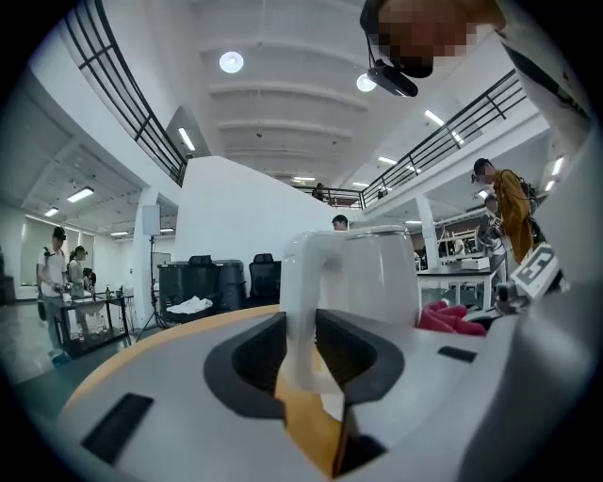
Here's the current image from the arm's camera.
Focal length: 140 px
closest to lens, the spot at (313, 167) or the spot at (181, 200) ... spot at (181, 200)
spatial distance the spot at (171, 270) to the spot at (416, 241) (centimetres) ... 1095
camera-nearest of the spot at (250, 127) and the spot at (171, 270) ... spot at (171, 270)
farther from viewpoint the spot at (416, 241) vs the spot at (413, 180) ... spot at (416, 241)
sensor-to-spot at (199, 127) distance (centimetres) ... 316
